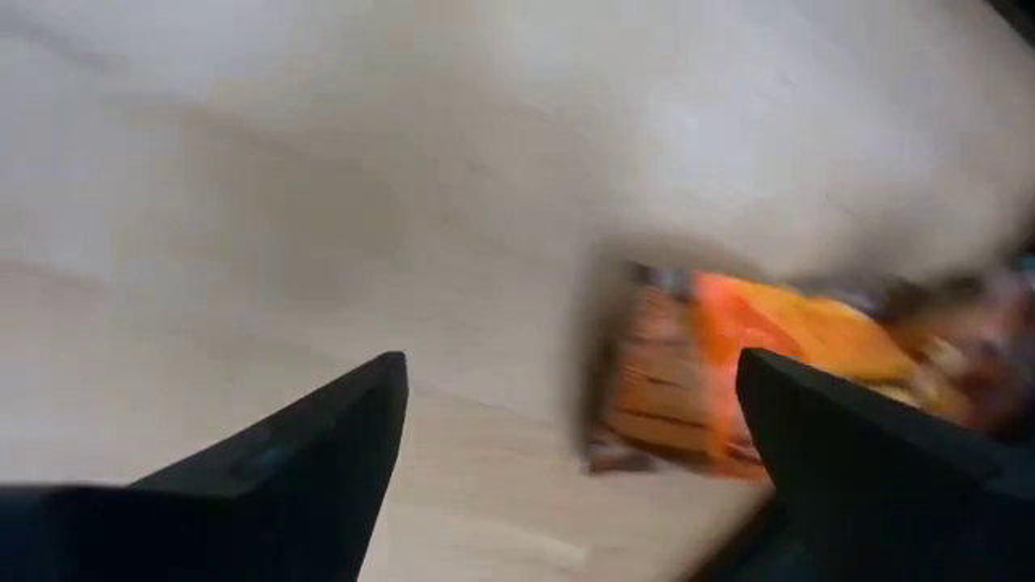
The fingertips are 35 mm off the table.
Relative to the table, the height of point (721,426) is 22 mm.
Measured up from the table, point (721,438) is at 23 mm.
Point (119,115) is 0 mm above the table.
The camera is 119 mm above the table.
